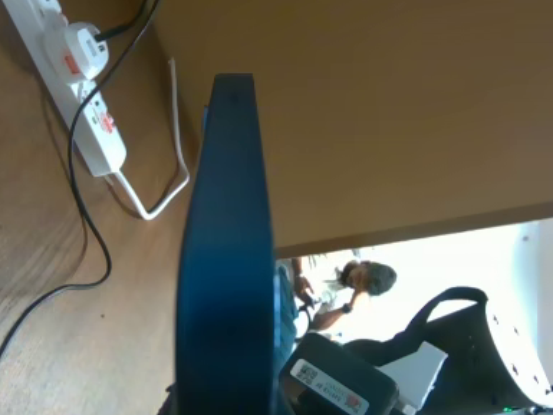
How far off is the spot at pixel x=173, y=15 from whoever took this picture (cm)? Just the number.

80.5

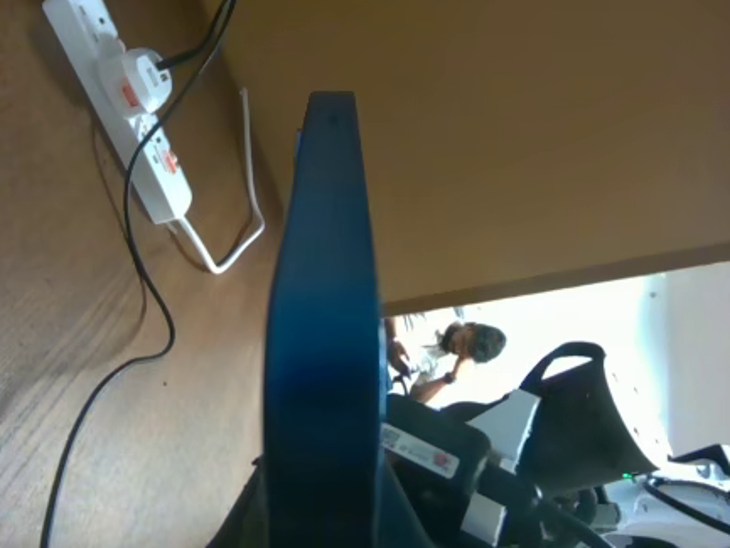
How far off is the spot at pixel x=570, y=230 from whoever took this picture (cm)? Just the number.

93.2

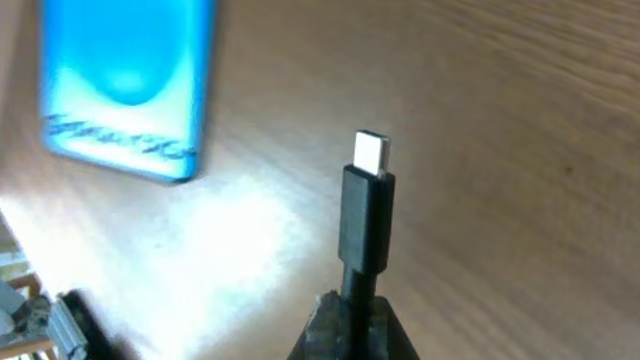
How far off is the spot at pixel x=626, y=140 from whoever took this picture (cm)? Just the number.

22.0

